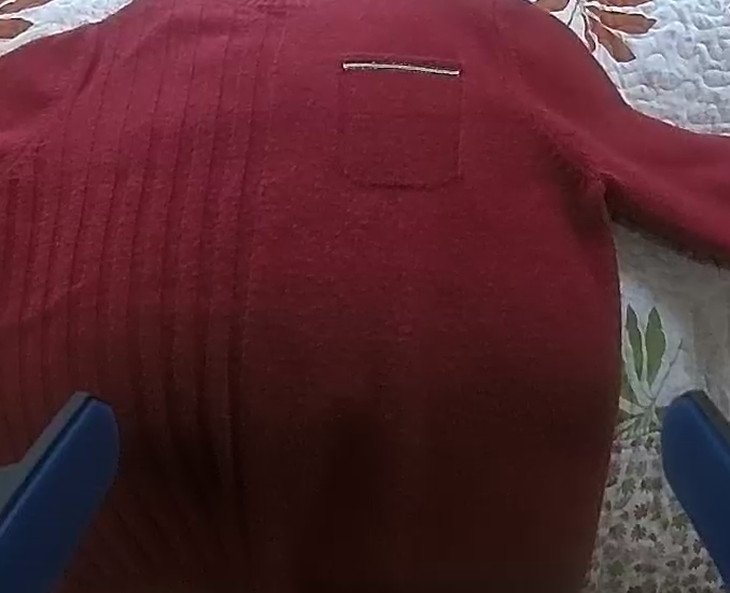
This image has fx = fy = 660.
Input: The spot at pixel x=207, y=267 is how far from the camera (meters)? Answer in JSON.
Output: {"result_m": 0.402}
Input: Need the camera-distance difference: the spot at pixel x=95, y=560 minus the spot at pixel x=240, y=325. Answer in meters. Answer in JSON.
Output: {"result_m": 0.063}
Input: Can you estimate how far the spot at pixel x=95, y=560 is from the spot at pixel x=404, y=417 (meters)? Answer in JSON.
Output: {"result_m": 0.274}
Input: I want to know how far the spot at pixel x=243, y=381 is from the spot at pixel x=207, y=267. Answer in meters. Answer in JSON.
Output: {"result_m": 0.074}
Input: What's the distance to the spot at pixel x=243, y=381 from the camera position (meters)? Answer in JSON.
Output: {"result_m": 0.386}
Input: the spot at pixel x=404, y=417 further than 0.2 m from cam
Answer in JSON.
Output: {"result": true}
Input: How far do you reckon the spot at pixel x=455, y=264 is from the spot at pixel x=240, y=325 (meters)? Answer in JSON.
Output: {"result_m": 0.136}
